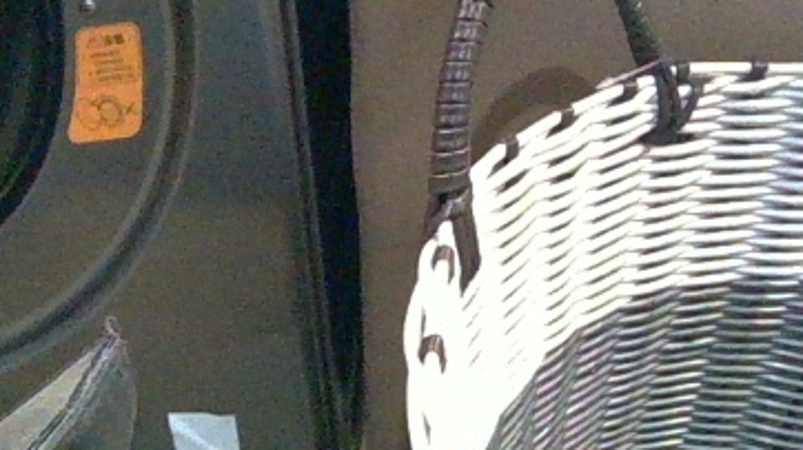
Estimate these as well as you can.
Question: How far in the gripper's pointing direction does the basket at pixel [757, 278] lie beyond the fingertips? Give it in m. Roughly is fine. Just the number.
Answer: 0.27

Question: hmm, the basket at pixel [757, 278]... left of my hand or right?
Answer: right

